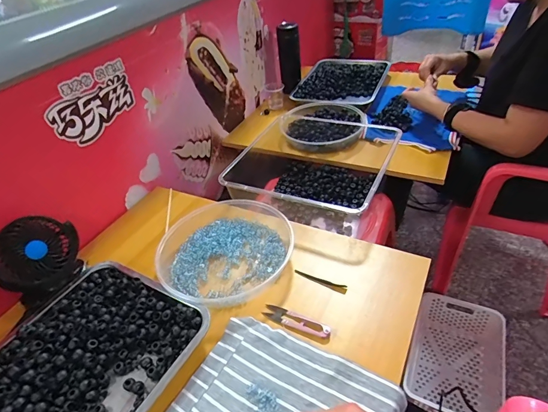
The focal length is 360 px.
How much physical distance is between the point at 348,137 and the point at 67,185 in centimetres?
62.5

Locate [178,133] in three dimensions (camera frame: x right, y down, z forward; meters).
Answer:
(-0.229, -0.175, 0.857)

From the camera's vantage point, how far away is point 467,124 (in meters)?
0.804

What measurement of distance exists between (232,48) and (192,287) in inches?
27.06

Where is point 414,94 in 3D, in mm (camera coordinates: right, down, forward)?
(358, -285, 909)

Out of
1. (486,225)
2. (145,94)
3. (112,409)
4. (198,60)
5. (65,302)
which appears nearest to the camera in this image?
(112,409)

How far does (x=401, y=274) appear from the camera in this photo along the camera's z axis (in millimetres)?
560

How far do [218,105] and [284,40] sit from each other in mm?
311

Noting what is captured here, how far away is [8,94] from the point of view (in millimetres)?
517

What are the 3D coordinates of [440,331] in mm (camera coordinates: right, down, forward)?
(479, 361, 1027)

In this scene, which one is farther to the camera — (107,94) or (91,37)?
(91,37)

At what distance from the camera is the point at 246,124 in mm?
1152

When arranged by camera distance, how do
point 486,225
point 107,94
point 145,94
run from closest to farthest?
point 107,94 < point 145,94 < point 486,225

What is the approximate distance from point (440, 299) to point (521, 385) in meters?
0.267

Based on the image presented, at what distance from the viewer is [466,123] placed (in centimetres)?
80.5

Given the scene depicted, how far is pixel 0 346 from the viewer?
49.0cm

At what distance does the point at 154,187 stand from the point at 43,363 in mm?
440

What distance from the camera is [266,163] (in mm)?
943

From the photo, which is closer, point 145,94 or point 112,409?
point 112,409

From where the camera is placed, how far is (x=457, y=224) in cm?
100.1

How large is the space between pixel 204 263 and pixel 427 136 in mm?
672

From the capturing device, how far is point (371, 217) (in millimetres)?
779
